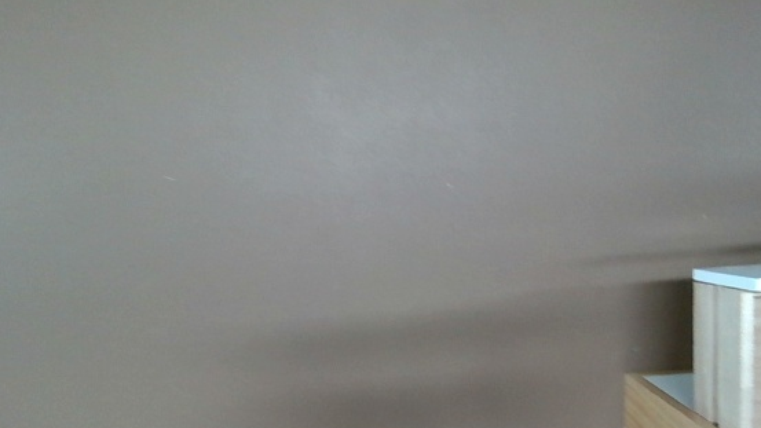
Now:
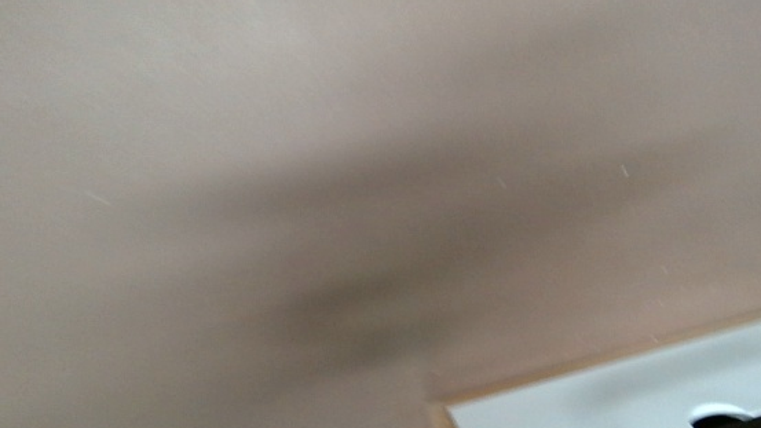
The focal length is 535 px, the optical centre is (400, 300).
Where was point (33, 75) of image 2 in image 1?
[440, 104]
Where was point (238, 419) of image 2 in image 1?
[489, 353]
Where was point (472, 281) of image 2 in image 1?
[676, 282]
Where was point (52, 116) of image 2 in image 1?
[442, 128]
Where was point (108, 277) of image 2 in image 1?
[439, 231]
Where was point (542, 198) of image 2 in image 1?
[736, 230]
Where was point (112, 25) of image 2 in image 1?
[491, 83]
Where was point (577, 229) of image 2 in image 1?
[760, 257]
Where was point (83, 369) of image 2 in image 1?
[403, 291]
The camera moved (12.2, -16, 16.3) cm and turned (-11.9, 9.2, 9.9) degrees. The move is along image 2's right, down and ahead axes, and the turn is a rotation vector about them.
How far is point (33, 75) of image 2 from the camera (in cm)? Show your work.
Same point in image 1: (440, 104)
Lens distortion: small
With the camera's turn undone = (440, 104) rotated by (11.9, -9.2, -9.9) degrees = (305, -33)
Disparity in x = 305 − 33 = 272 px
Pixels from centre = 305 − 400 = -95 px
Depth = (focal length × move right − pixels from centre × move ahead) / disparity = (535 × 12.2 − (-95) × 16.3) / 272 = (6527 − (-1548.5)) / 272 = 8075.5 / 272 = 29.7 cm
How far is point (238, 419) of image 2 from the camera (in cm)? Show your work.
Same point in image 1: (489, 353)
Lens distortion: small
With the camera's turn undone = (489, 353) rotated by (11.9, -9.2, -9.9) degrees = (401, 233)
Disparity in y = 233 − 419 = -186 px
Pixels from centre = 233 − 300 = -67 px
Depth = (focal length × move down − pixels from centre × move ahead) / disparity = (535 × (-16) − (-67) × 16.3) / (-186) = (-8560 − (-1092.1)) / (-186) = -7467.9 / (-186) = 40.1 cm
